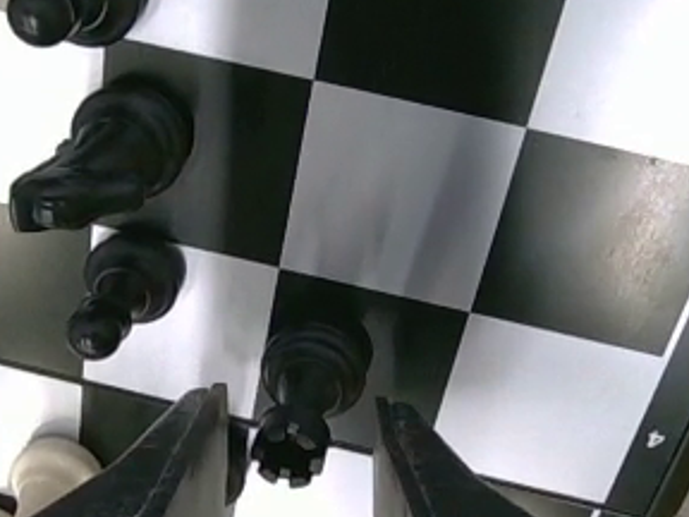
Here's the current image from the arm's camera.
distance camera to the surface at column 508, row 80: 13.4 cm.
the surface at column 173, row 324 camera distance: 15.9 cm.
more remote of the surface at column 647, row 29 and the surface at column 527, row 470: The surface at column 527, row 470.
